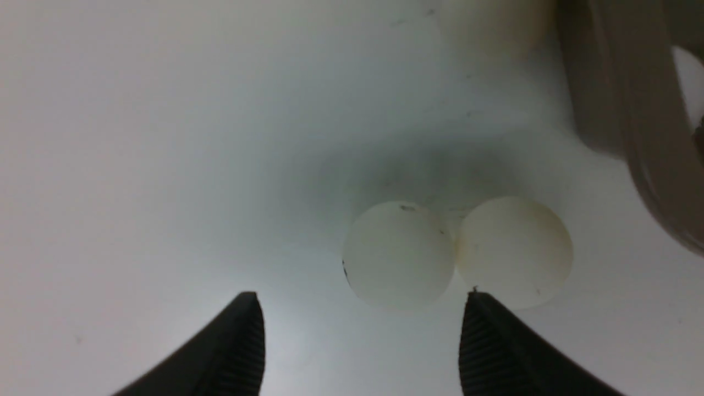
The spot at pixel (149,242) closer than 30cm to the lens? yes
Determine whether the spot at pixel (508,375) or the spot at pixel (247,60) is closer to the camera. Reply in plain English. In the comparison between the spot at pixel (508,375) and the spot at pixel (247,60), the closer to the camera is the spot at pixel (508,375).
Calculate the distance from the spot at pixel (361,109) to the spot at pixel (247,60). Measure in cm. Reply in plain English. distance from the spot at pixel (361,109) to the spot at pixel (247,60) is roughly 4.8cm
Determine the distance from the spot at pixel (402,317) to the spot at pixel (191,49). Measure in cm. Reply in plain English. The distance of the spot at pixel (402,317) from the spot at pixel (191,49) is about 13.1cm.
